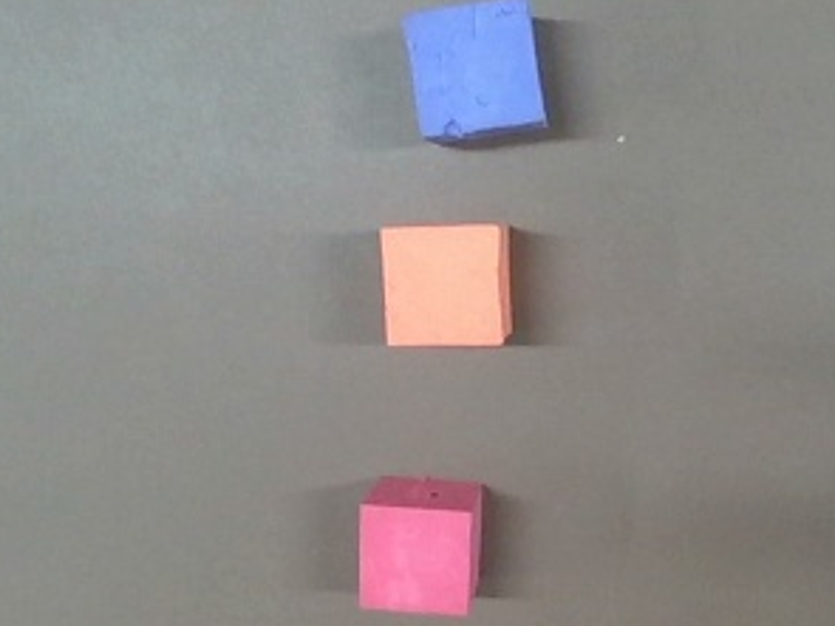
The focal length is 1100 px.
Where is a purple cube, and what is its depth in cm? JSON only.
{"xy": [474, 66], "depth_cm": 53.2}
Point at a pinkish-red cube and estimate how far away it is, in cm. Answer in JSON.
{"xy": [417, 525], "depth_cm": 58.3}
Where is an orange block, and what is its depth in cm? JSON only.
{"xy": [442, 270], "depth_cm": 54.8}
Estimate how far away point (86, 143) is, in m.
0.600
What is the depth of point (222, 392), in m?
0.630
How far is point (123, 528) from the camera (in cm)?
65.0
